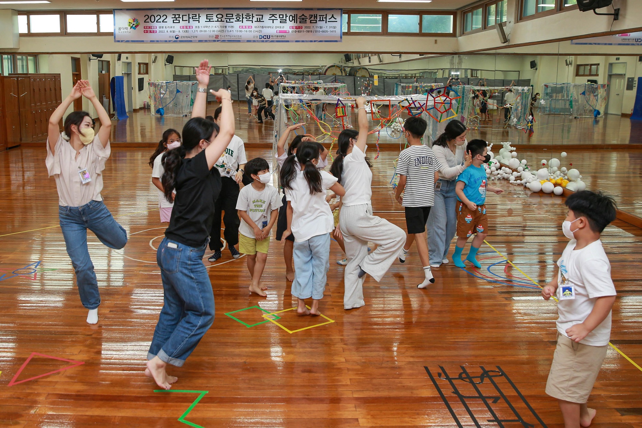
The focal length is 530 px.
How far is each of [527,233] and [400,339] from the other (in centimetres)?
352

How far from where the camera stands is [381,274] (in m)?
4.05

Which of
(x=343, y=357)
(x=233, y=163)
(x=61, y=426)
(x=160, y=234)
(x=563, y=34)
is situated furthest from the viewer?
(x=563, y=34)

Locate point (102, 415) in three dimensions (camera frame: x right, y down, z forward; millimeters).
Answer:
(-1152, 1067, 2777)

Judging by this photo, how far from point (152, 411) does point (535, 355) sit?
2429mm

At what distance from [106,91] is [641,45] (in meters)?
17.4

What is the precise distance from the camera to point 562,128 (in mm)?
10742

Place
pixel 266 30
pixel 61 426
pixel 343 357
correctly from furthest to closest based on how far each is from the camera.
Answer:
pixel 266 30 > pixel 343 357 > pixel 61 426

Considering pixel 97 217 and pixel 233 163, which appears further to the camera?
pixel 233 163

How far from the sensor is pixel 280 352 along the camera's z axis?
3490mm

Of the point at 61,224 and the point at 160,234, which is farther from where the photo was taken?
the point at 160,234

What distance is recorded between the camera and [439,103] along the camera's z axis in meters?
8.18

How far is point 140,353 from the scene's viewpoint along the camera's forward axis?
3.46 metres

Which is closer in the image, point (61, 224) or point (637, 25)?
point (61, 224)

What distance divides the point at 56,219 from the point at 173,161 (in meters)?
4.93

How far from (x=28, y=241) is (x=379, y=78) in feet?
33.1

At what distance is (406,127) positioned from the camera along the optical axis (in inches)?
174

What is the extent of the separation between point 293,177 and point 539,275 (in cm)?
280

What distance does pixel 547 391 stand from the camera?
8.61 ft

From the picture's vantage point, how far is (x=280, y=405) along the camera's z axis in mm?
2902

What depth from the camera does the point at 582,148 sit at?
1234 cm

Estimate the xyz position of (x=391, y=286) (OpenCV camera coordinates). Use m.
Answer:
(0.64, 0.66, 4.76)

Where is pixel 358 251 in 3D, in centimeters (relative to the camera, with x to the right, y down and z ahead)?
(29, 30, 411)
